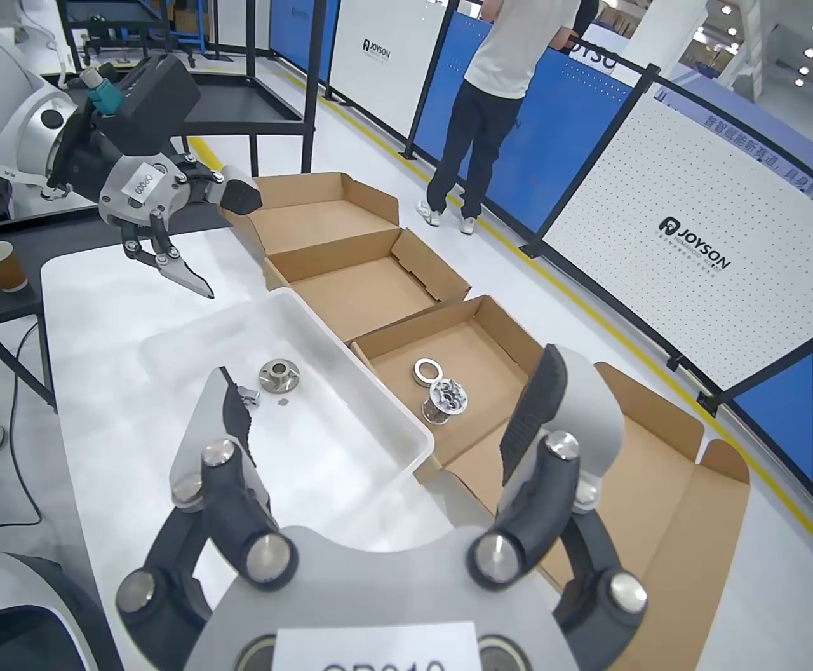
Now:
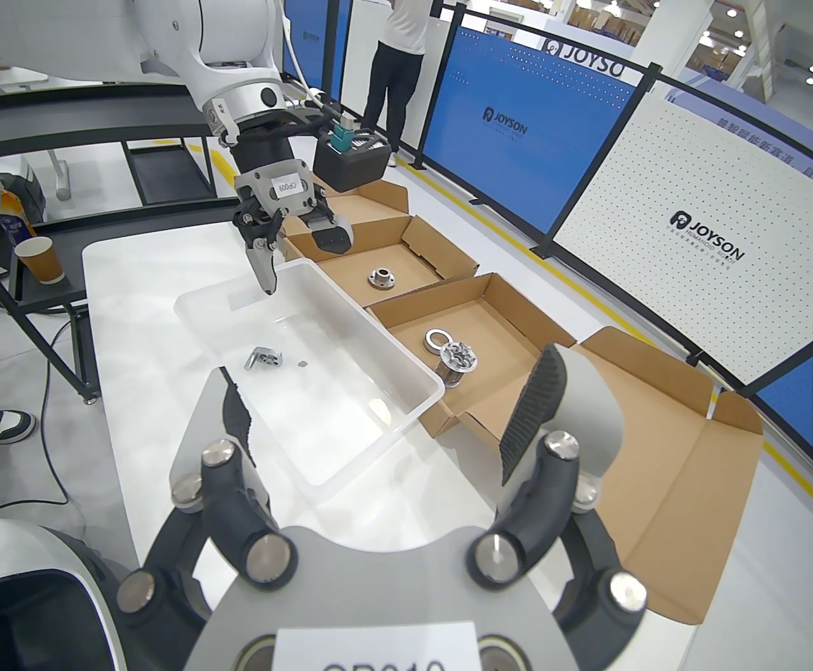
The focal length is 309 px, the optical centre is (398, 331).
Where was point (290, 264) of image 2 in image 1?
[271, 294]
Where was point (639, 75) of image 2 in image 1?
[636, 75]
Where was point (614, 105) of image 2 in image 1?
[610, 105]
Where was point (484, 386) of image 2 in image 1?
[474, 424]
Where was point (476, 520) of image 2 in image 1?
hidden
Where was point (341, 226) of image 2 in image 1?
moved
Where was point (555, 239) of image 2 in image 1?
[544, 238]
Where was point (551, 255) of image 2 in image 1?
[540, 255]
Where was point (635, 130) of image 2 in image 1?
[629, 132]
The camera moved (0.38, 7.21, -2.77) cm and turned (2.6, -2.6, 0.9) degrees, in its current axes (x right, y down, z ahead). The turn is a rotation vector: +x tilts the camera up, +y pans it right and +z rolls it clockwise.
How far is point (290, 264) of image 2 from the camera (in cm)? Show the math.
Same point in image 1: (271, 294)
Lens distortion: small
Without the rotation = (271, 294) rotated by (-2.6, 2.6, -0.9) degrees = (287, 311)
Shift in y = 311 - 264 = 47 px
Pixels from centre = 311 - 331 = -20 px
Depth = (focal length · move down - pixels from centre · move ahead) / shift = (309 · 7.21 - (-20) · (-2.77)) / 47 = (2227.89 - 55.4) / 47 = 2172.49 / 47 = 46.2 cm
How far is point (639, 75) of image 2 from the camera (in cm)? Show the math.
Same point in image 1: (636, 75)
Lens distortion: too large to triangulate
Depth by eye ≈ 142.6 cm
